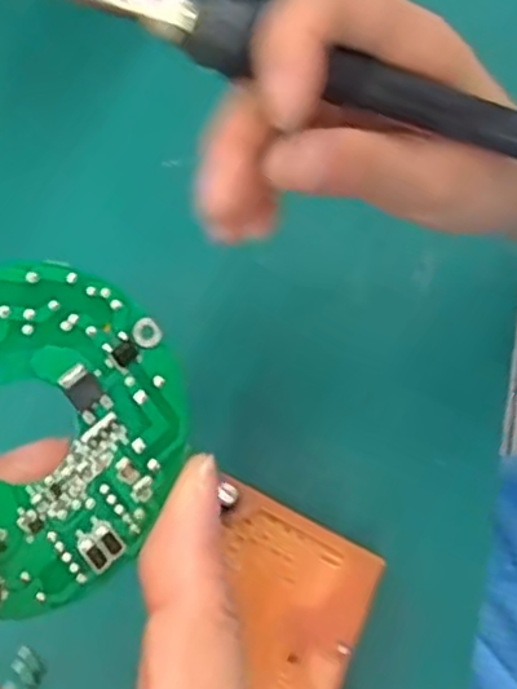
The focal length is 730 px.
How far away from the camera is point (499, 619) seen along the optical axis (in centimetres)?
47.9

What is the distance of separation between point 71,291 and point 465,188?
122 millimetres

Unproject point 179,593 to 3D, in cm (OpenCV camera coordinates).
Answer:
(-1.5, 4.4, 14.5)

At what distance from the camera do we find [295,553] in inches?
12.30

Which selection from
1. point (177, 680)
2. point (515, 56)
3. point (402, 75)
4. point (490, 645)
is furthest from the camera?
point (515, 56)

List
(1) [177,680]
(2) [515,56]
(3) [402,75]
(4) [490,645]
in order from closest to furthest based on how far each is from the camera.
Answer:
(1) [177,680]
(3) [402,75]
(4) [490,645]
(2) [515,56]

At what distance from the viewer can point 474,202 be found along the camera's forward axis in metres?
0.221

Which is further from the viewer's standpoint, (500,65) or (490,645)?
(500,65)

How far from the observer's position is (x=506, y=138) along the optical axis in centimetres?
20.5

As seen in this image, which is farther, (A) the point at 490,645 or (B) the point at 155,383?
(A) the point at 490,645

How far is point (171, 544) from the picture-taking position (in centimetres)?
14.9

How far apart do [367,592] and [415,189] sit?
169mm

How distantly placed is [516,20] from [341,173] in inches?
15.38

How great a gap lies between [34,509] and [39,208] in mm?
222

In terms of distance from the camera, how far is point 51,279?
5.87 inches

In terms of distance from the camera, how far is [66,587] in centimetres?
15.0

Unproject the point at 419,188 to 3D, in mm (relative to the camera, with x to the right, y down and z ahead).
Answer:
(46, -45, 210)

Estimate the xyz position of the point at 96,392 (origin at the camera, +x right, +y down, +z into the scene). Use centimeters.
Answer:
(-3.3, 0.9, 15.2)

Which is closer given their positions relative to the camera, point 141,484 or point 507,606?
point 141,484

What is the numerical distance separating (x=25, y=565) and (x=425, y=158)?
143mm

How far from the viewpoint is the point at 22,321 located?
14.7 cm

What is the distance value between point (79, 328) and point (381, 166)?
9.8 cm

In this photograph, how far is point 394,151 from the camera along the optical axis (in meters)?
0.200
